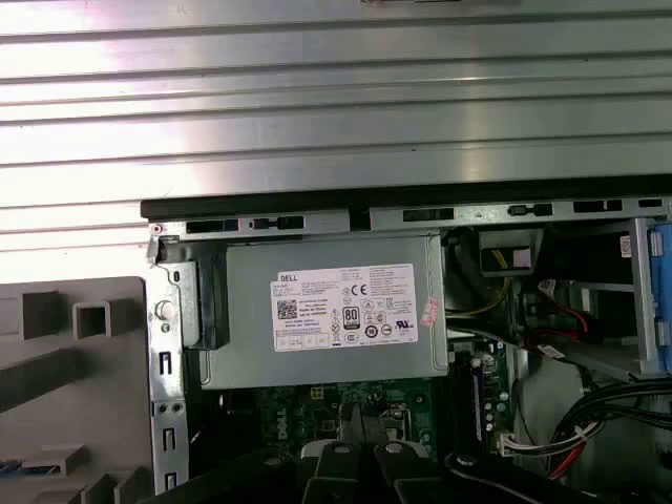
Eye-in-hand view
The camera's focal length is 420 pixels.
**Question:** Depth-wise, the surface at <333, 477> or the surface at <363, 171>: which comes first?
**Answer:** surface at <333, 477>

**Question:** Camera-wise, the surface at <386, 102> or the surface at <270, 245>, which is closer?
**Answer:** surface at <270, 245>

**Question:** What's the camera's distance to the surface at <413, 171>? Report lengths in metres.
**Answer:** 0.388

**Question:** What depth does the camera see the surface at <478, 413> at? Report lengths in metres.
**Answer:** 0.345

